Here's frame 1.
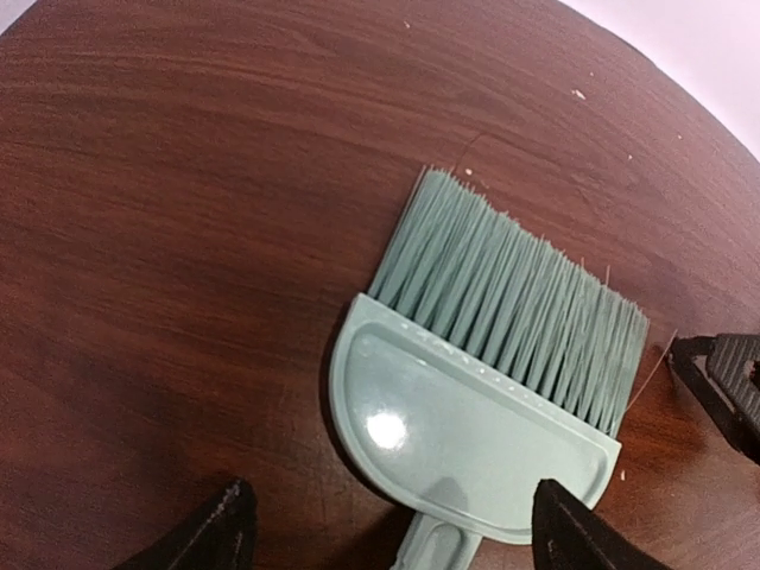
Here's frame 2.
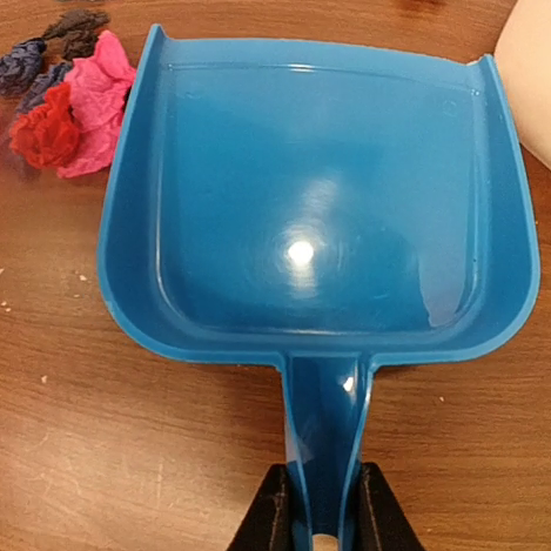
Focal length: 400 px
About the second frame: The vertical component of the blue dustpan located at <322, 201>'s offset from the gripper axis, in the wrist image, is 58 millimeters up.
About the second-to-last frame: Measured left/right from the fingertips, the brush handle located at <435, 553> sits 13 millimeters right.
